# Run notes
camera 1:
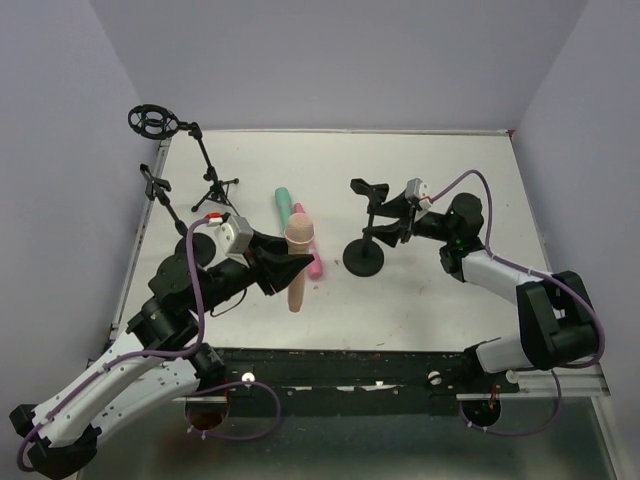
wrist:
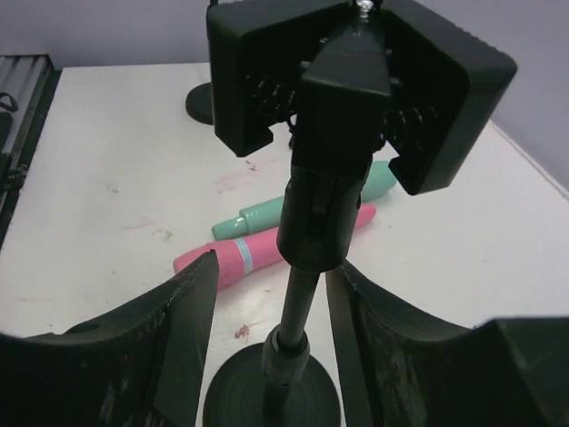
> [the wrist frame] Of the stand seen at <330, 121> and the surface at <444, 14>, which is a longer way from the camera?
The surface at <444, 14>
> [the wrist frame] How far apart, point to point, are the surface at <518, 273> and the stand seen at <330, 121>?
43.6 cm
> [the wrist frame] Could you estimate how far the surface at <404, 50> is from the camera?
6.6 cm
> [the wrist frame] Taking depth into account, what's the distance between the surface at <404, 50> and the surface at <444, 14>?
78.5 cm
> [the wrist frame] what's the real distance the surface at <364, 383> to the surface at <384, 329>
1.3 cm
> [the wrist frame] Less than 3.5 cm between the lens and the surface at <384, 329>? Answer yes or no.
No
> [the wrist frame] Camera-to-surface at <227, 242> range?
35.4 cm
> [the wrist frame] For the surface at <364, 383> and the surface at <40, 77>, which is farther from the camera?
The surface at <40, 77>
